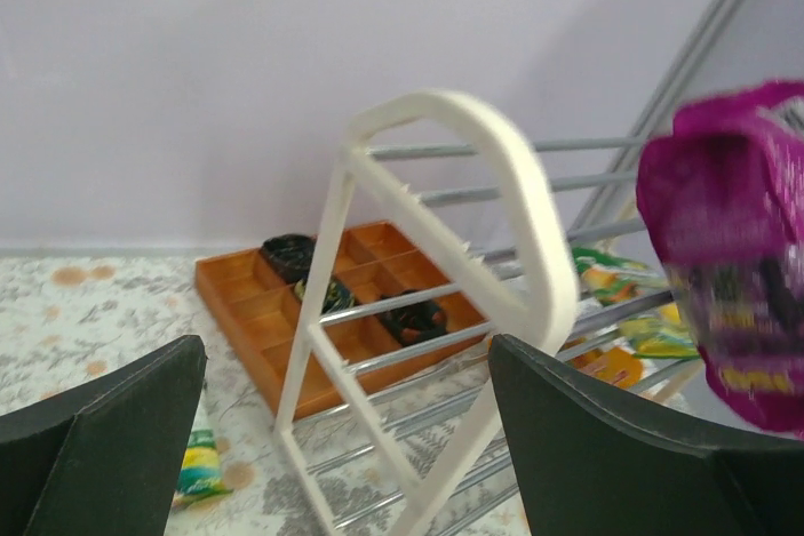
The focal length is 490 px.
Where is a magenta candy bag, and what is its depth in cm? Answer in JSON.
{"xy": [737, 175], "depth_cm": 21.3}
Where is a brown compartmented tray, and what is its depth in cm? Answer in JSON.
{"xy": [383, 266], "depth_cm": 76.1}
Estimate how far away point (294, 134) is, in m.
0.694
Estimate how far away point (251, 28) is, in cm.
58.3
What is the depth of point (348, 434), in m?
0.566
